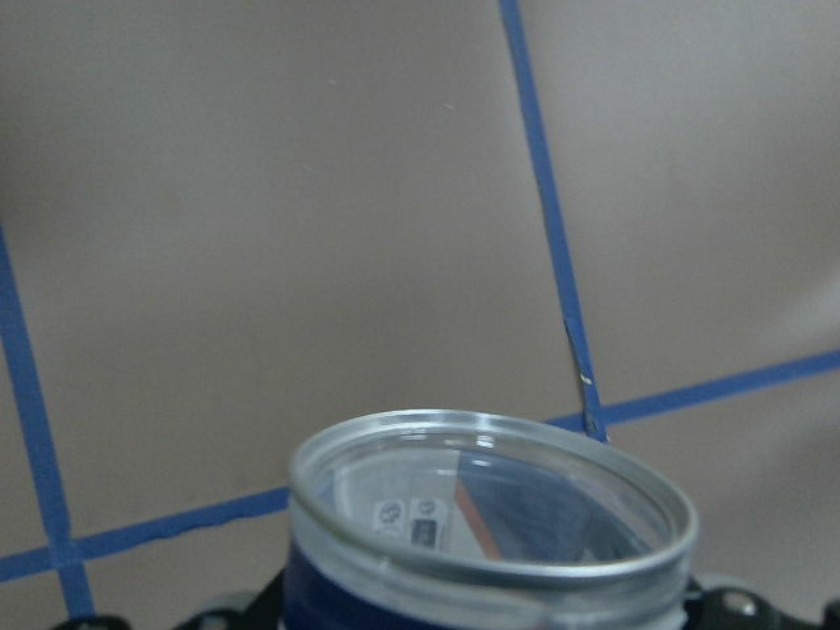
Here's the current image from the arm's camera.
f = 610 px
The sideways correction needed to align the end effector with the tennis ball bucket seen at (439, 519) is 0.007 meters left.
Ignoring sideways offset, the tennis ball bucket seen at (439, 519) is ahead of the fingertips along the gripper's pointing direction by 0.013 meters.
